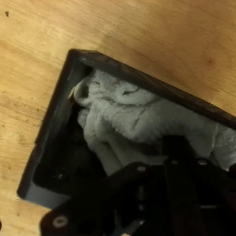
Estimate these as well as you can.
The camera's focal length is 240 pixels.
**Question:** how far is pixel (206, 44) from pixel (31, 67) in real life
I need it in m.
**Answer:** Looks like 0.174 m.

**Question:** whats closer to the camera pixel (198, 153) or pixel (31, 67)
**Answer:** Pixel (198, 153) is nearer.

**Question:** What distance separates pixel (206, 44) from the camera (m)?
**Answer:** Depth: 0.236 m.

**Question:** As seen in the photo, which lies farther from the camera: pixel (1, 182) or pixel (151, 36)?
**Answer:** That would be pixel (1, 182).

